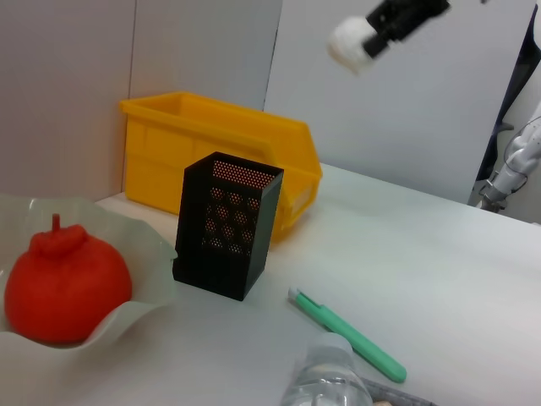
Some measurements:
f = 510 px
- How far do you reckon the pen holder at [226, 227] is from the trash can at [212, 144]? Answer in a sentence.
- The straight-line distance between the pen holder at [226, 227] and the trash can at [212, 144] is 14 centimetres.
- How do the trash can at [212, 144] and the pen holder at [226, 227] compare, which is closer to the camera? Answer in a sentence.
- Of the trash can at [212, 144] and the pen holder at [226, 227], the camera is closer to the pen holder.
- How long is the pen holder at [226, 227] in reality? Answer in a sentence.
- The maximum extent of the pen holder at [226, 227] is roughly 13 centimetres.
